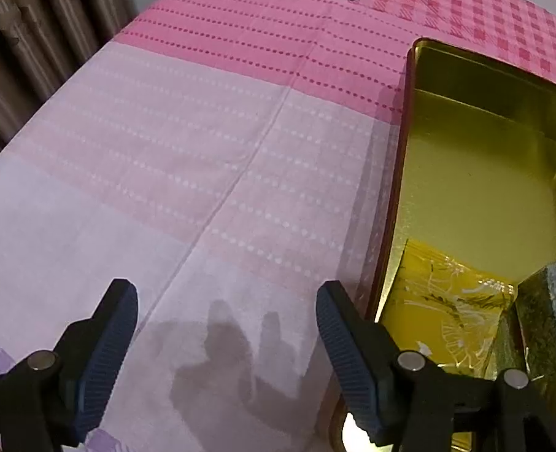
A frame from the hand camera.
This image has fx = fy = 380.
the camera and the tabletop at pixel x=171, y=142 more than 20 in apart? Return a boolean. False
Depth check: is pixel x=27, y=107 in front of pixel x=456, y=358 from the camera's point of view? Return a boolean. False
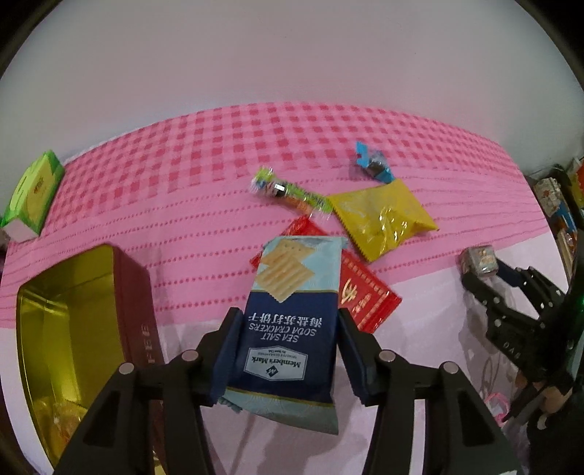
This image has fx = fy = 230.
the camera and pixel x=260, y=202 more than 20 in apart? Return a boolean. False
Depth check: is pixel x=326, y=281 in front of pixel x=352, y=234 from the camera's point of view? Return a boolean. True
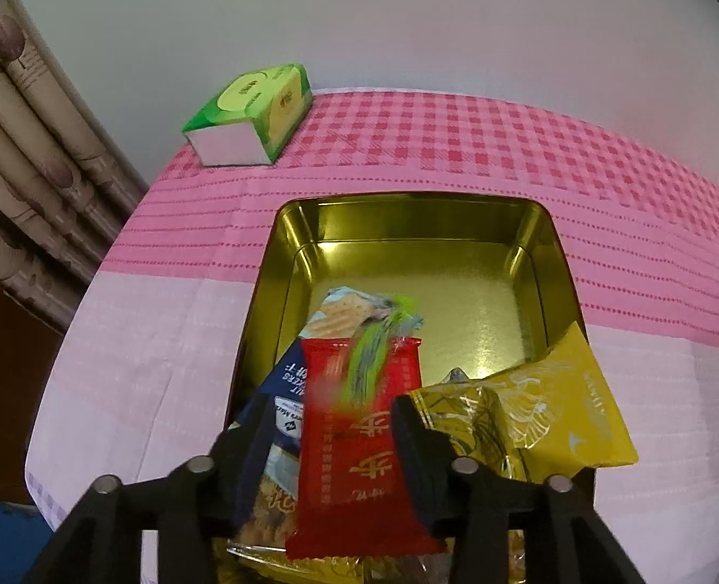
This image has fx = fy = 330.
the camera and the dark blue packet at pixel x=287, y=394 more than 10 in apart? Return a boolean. False
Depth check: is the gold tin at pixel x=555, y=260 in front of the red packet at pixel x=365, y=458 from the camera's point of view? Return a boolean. False
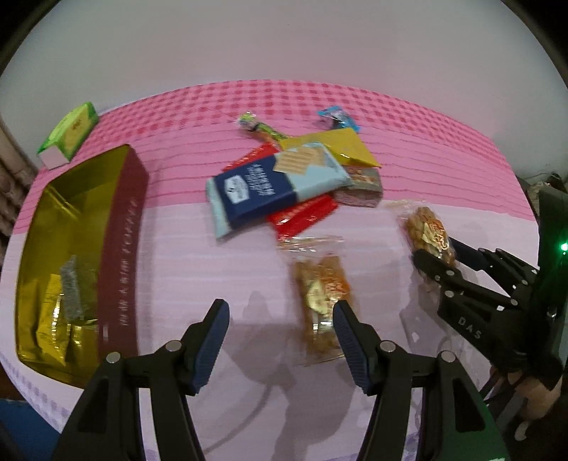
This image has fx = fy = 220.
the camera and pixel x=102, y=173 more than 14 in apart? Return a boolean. False
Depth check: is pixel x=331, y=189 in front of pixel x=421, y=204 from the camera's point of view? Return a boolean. True
